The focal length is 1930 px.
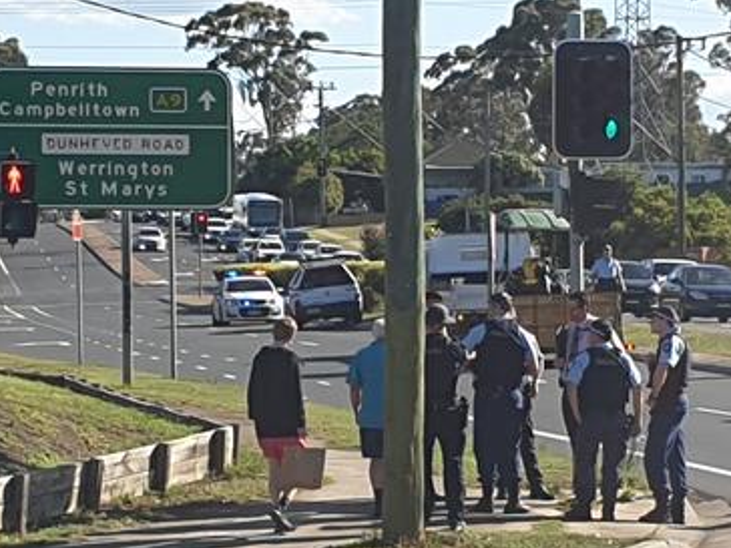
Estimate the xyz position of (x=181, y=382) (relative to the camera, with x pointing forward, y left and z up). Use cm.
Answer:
(3192, 302, -179)

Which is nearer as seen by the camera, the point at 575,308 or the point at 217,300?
the point at 575,308

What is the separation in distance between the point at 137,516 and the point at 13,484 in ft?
4.80

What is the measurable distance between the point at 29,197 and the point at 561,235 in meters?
44.5

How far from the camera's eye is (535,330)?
3418 cm

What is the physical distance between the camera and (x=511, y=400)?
16.7 meters

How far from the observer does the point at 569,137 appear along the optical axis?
16554 millimetres

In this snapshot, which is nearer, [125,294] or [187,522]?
[187,522]

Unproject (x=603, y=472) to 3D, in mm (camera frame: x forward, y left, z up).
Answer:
(16634, -2062, -1724)

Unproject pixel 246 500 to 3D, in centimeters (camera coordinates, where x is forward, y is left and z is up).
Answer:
(1776, 110, -208)

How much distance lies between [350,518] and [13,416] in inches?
149

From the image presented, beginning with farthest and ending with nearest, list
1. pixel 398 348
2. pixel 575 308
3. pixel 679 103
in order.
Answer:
1. pixel 679 103
2. pixel 575 308
3. pixel 398 348

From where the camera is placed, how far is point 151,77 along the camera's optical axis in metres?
19.9

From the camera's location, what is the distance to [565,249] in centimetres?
5895

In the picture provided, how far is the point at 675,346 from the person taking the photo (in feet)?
53.5

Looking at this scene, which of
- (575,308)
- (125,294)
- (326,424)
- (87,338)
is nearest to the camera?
(575,308)

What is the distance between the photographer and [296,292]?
52.8 metres

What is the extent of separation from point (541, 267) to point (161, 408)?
15409mm

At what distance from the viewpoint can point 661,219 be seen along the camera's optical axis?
238 feet

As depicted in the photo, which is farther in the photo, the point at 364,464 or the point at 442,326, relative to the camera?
the point at 364,464

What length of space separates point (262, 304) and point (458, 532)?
4118 centimetres

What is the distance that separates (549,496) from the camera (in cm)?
1812

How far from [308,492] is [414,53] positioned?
18.1ft
